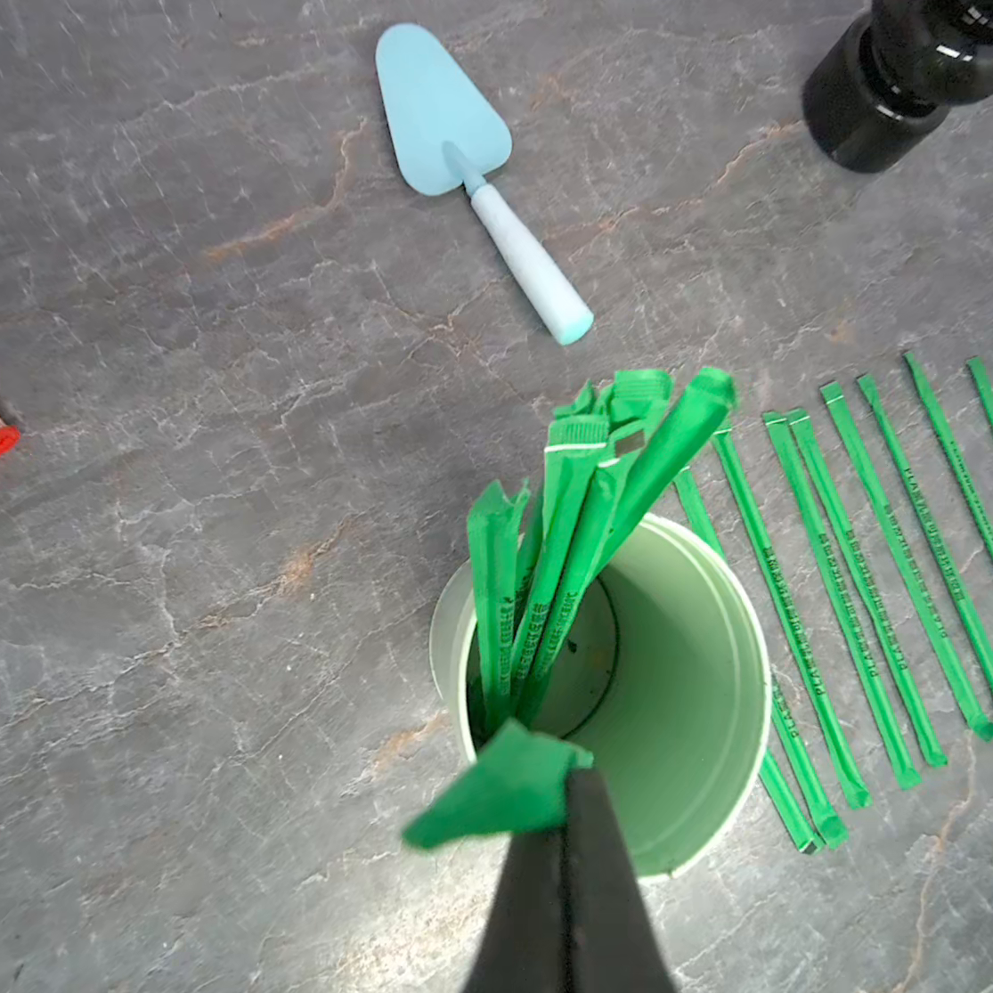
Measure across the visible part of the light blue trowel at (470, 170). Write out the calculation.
True size ≈ 19.6 cm
Edges: (375, 53), (592, 320)
Apparent size = √((592 − 375)² + (320 − 53)²) = 344 px
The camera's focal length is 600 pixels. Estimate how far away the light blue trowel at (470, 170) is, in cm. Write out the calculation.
Distance from the camera = focal length × true size / apparent size = 600 × 19.6 / 344 = 34.2 cm
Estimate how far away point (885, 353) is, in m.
0.43
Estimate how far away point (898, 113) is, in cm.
40.5
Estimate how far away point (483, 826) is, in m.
0.08
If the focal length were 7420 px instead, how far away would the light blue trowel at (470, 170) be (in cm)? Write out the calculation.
Distance from the camera = focal length × true size / apparent size = 7420 × 19.6 / 344 = 422.8 cm
